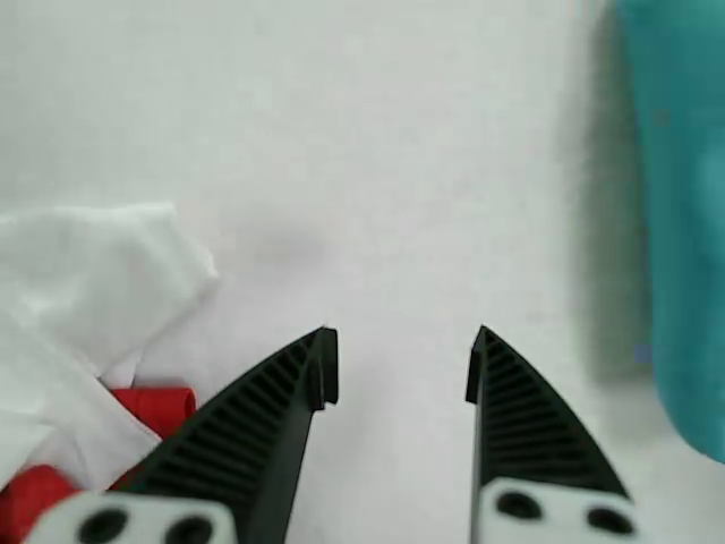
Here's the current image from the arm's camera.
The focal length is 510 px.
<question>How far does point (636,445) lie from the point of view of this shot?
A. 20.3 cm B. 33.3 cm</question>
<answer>A</answer>
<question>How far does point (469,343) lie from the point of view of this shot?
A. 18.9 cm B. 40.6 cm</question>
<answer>A</answer>
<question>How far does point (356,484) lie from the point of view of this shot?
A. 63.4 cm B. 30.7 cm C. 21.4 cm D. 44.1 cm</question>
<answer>C</answer>
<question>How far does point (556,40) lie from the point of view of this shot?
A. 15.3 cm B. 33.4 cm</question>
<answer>A</answer>
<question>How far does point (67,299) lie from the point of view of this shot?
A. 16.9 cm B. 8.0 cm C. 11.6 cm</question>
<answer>A</answer>
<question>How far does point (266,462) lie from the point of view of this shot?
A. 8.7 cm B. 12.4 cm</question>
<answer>A</answer>
